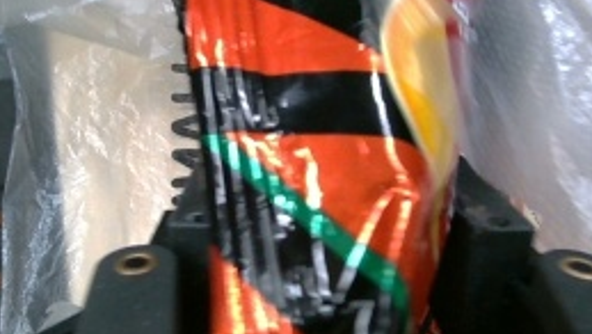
In the depth comparison of the spot at pixel <261, 145> and the spot at pixel <24, 211>, the closer one is the spot at pixel <261, 145>.
The camera sees the snack packet @ <298, 120> at a depth of 0.08 m.
The camera sees the spot at pixel <40, 202> at a depth of 0.25 m.
The depth of the spot at pixel <44, 131> is 0.27 m.
With the spot at pixel <197, 264> set to zero depth, the spot at pixel <44, 197> sits at 0.17 m.
From the lens, the spot at pixel <449, 323> is about 0.09 m away.
Measured in 3D, the distance from the spot at pixel <44, 131> to the snack packet @ <298, 120> is 0.24 m.
